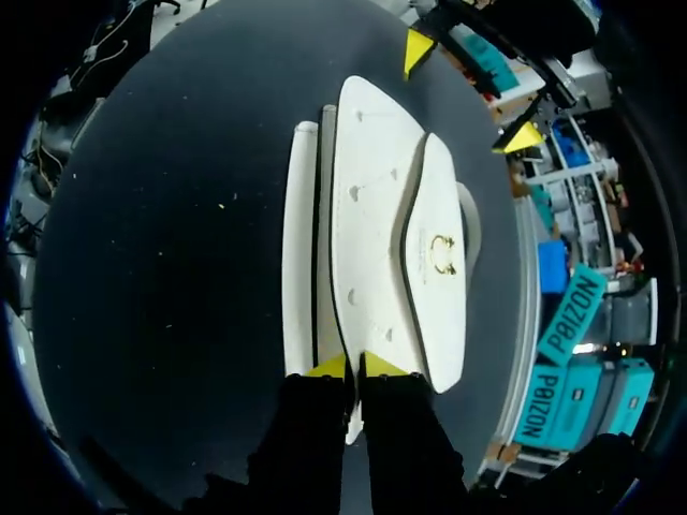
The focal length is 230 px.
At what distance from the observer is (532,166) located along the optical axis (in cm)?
192.8

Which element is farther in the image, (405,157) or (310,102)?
(310,102)

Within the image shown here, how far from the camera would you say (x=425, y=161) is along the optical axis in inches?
5.27

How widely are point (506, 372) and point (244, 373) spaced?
1.545ft

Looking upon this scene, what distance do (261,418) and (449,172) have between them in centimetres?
22.1

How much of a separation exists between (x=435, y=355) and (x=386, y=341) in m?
0.042

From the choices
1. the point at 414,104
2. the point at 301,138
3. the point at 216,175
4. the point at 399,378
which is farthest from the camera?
the point at 414,104

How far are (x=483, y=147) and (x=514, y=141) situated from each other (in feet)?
1.061

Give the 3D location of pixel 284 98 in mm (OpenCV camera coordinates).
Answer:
(-55, -131, 135)

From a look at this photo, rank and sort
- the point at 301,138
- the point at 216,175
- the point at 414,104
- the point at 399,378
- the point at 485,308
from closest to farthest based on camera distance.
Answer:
the point at 399,378 < the point at 216,175 < the point at 301,138 < the point at 414,104 < the point at 485,308

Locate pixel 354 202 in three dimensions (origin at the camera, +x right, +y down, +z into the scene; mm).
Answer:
(0, -28, 96)

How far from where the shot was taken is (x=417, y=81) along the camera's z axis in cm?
25.2

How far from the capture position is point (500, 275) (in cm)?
32.9

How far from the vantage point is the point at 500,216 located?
0.360 metres

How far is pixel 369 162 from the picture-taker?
0.339 feet

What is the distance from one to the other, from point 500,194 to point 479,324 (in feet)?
0.925

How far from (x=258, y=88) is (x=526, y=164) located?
10.121ft

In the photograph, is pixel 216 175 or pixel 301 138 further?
pixel 301 138

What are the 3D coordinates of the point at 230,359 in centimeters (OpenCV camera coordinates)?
(-7.1, 5.3, 10.6)

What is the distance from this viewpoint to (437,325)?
0.129 metres

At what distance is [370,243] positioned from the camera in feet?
0.337

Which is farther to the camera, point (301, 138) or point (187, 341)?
point (301, 138)

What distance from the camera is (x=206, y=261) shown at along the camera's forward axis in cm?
10.5
